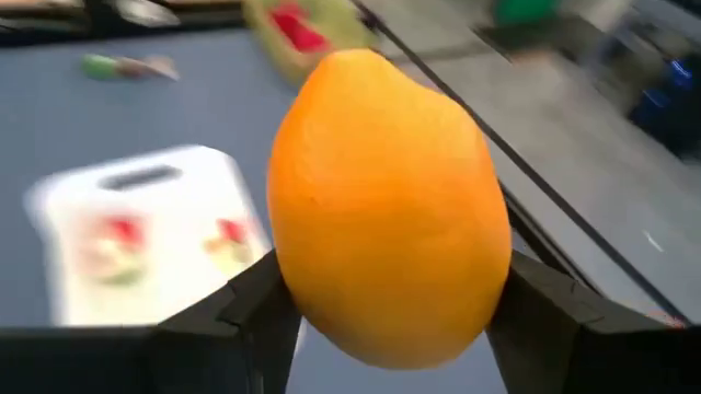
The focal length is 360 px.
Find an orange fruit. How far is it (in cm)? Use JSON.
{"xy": [390, 208], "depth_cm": 6.7}
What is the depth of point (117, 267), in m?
0.30
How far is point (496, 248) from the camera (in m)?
0.07
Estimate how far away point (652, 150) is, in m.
2.20
